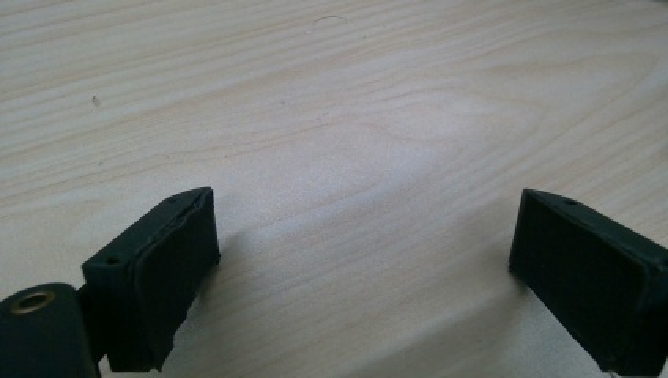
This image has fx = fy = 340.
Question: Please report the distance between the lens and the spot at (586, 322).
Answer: Approximately 64 mm

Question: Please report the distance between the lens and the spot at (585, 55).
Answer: Approximately 137 mm

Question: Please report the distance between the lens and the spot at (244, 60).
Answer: Approximately 137 mm

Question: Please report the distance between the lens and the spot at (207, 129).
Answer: Approximately 121 mm

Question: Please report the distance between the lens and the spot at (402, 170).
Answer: Approximately 113 mm

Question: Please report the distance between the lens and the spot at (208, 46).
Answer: Approximately 141 mm

